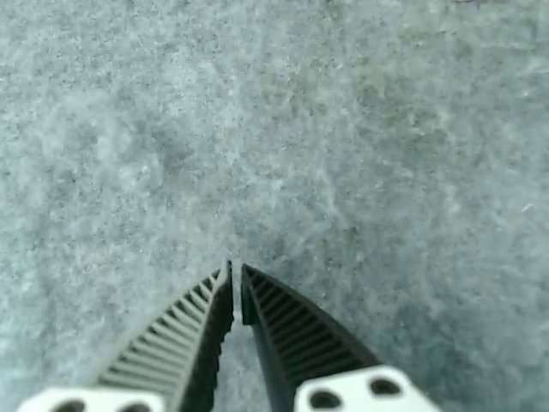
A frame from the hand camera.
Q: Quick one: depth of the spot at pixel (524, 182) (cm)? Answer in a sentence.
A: From the lens, the spot at pixel (524, 182) is about 15.1 cm away.
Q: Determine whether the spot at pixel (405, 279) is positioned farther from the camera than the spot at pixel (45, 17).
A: No.
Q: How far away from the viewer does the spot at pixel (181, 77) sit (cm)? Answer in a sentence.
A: From where the picture was taken, the spot at pixel (181, 77) is about 17.4 cm away.
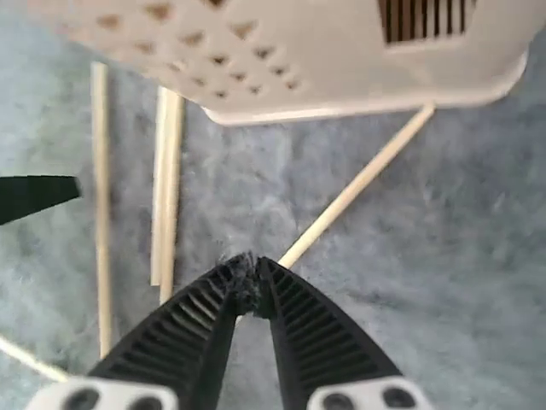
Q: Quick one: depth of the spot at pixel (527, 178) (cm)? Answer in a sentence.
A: From the lens, the spot at pixel (527, 178) is about 14.8 cm away.
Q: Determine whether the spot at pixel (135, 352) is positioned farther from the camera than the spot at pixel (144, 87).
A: No.
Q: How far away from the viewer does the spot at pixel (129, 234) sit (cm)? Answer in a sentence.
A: From where the picture was taken, the spot at pixel (129, 234) is about 22.3 cm away.
